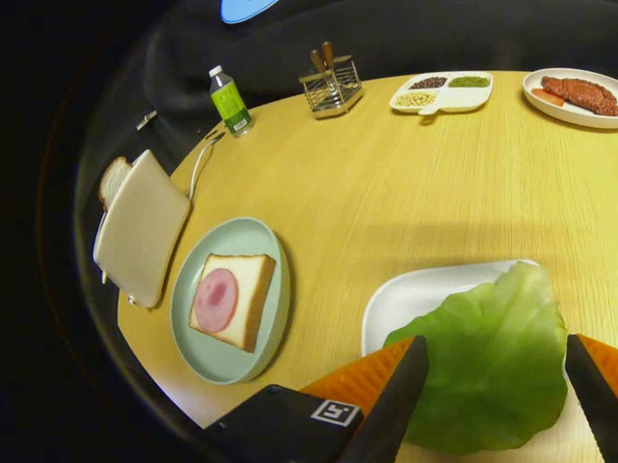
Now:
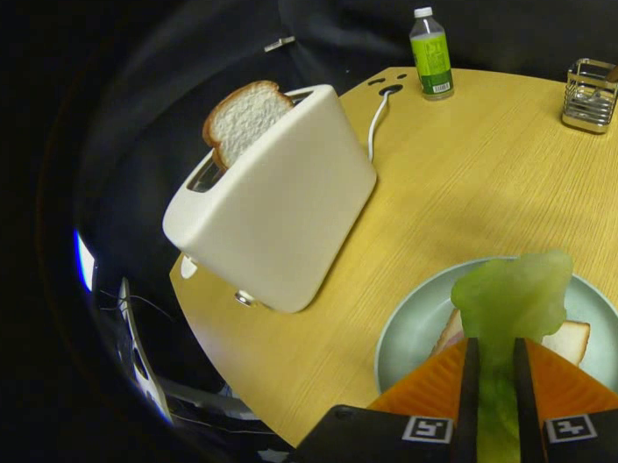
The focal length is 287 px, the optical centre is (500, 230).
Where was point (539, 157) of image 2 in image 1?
[286, 151]
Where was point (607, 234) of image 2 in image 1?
[311, 188]
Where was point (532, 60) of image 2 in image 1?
hidden
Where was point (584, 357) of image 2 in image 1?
[272, 284]
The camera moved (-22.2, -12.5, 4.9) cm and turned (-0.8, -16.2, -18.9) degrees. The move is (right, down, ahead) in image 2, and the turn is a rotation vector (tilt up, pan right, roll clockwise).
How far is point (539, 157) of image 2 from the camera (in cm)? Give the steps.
In image 1: (286, 151)
Lens distortion: too large to triangulate
Estimated depth: about 37.5 cm
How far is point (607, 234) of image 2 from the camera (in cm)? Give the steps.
In image 1: (311, 188)
Lens distortion: too large to triangulate
Estimated depth: about 29.1 cm
